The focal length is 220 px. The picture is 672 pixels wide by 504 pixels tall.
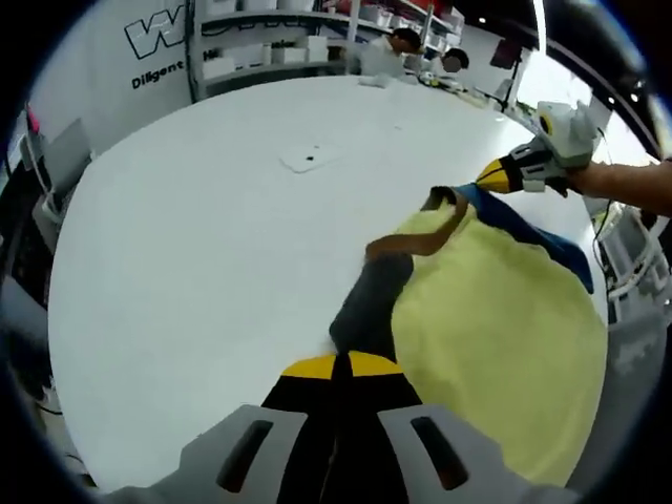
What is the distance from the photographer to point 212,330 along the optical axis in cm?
14.0

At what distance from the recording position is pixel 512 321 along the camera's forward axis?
6.32 inches

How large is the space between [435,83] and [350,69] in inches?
38.92

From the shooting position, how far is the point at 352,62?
1489mm

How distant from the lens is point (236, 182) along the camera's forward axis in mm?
242

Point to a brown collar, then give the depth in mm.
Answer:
(419,236), 183 mm

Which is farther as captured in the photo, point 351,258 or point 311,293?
point 351,258

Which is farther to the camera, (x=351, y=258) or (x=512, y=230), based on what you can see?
(x=512, y=230)

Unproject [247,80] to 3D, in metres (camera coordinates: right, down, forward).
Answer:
(-0.936, -1.726, 1.608)

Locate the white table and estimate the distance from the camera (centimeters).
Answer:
(189, 263), 17.0 centimeters

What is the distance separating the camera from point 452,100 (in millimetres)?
827

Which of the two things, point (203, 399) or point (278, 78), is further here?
point (278, 78)

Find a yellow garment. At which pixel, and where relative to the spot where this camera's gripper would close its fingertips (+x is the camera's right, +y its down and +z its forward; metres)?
(495, 316), offset (0.145, 0.009, 0.038)

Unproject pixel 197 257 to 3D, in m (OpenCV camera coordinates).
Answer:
(-0.130, 0.006, 0.175)

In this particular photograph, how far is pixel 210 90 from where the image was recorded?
1409 millimetres

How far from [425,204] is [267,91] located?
61.3cm

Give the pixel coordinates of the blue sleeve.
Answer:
[524, 226]

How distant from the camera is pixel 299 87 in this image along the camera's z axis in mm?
570

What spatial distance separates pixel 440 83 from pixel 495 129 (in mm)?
672

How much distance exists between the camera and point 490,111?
0.988 meters

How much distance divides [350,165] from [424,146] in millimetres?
180

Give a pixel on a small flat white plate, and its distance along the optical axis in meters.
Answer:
[310, 160], 0.280 meters
